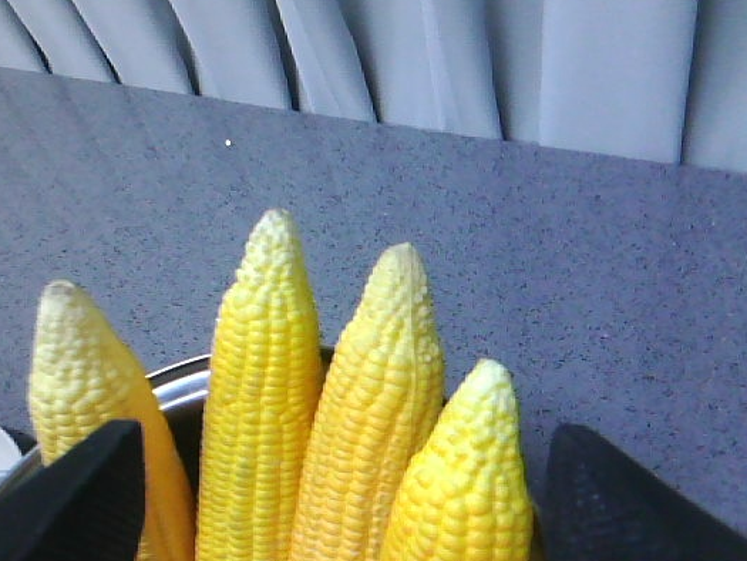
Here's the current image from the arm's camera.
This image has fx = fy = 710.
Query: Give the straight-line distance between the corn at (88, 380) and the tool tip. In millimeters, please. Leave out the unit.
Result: 152
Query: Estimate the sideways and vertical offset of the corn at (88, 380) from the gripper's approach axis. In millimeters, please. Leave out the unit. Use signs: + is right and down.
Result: (-88, 42)
